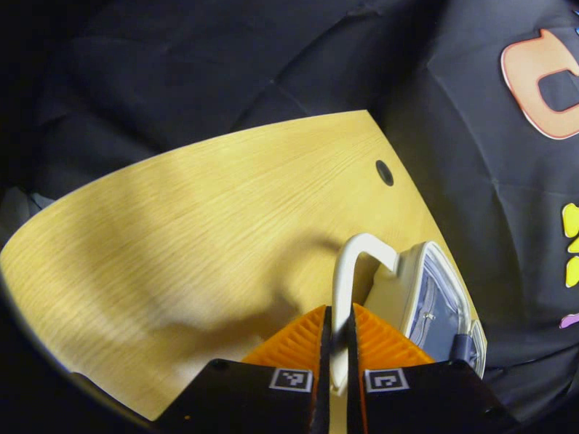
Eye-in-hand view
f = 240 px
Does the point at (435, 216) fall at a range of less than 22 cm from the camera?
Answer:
No
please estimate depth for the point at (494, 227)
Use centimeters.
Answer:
37.3 cm
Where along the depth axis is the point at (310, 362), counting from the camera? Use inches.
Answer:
3.0 in
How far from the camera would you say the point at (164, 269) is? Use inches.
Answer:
3.8 in
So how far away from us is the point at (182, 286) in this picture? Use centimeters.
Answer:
9.8 cm
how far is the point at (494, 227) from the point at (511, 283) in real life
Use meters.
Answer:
0.244 m
